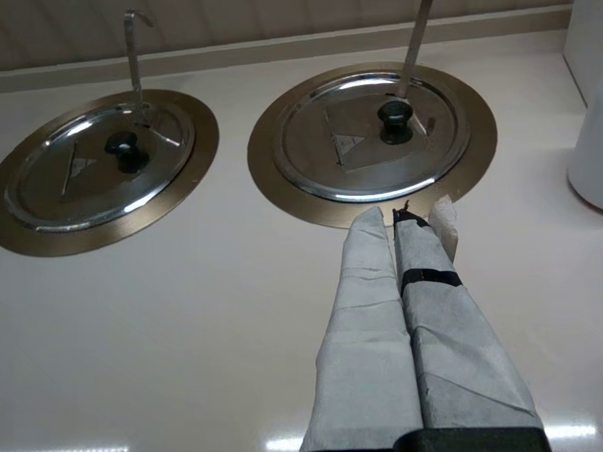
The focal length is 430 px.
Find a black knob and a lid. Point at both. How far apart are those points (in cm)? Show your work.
Black knob: at (119, 146), depth ≈ 49.9 cm
Lid: at (343, 156), depth ≈ 49.2 cm
Difference in the image plane ≈ 26.2 cm
Depth difference = 49.9 - 49.2 = 0.7 cm
Total distance = √(difference in the image plane² + depth difference²) = √(26.2² + 0.7²) = 26.2 cm
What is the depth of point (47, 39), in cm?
64.2
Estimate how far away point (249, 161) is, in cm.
50.0
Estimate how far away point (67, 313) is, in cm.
39.1
